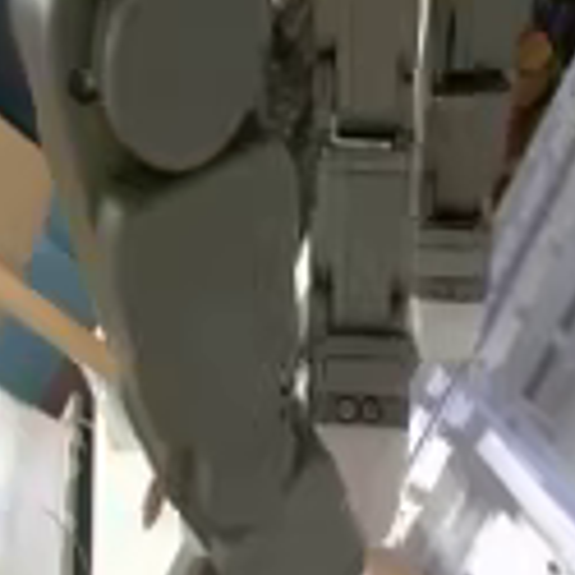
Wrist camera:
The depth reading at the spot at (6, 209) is 2.67m.
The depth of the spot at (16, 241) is 2.70m.
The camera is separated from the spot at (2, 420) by 1.16m.
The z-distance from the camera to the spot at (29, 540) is 0.96m.
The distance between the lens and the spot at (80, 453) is 1.20m.
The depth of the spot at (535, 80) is 1.57m.
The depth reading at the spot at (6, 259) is 2.71m.
